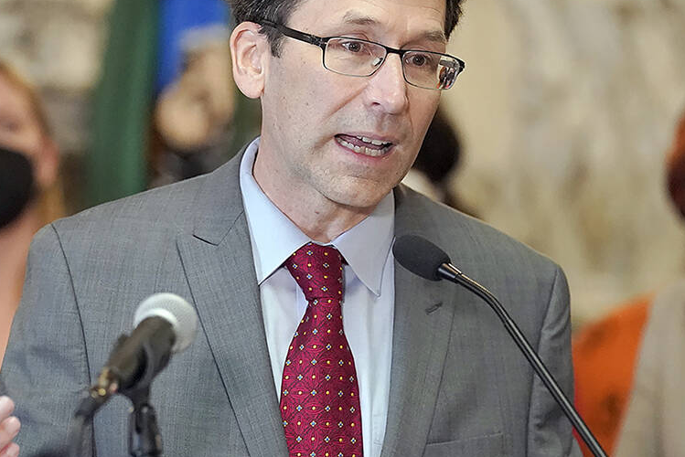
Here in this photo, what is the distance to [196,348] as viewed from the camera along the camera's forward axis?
4.07 meters

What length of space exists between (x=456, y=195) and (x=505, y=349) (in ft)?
12.8

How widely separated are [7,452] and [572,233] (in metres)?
5.83

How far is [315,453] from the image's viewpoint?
13.2 feet

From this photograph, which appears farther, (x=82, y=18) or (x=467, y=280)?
(x=82, y=18)

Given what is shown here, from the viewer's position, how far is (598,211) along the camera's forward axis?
9.03 metres

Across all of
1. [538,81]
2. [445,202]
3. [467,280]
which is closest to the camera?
[467,280]

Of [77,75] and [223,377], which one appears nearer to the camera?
[223,377]

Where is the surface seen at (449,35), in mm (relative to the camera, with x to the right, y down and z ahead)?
(169, -305, 4447)

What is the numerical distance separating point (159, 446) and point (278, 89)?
4.07 feet

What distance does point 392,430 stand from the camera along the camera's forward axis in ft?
13.3

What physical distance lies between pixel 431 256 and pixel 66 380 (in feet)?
1.78

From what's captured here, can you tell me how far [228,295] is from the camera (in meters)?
4.14

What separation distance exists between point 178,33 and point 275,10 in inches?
164

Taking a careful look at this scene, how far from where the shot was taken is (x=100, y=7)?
855 cm

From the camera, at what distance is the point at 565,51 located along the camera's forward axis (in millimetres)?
9062

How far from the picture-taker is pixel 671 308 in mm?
6488

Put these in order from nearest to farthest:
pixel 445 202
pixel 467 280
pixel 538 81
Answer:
pixel 467 280 → pixel 445 202 → pixel 538 81

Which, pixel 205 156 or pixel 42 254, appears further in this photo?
pixel 205 156

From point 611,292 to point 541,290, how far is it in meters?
4.56

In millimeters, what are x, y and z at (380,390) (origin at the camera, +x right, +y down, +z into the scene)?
(58, 244, 4229)

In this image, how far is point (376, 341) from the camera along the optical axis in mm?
4316

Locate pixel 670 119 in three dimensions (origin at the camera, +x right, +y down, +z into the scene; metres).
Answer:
(1.04, -0.35, 8.99)
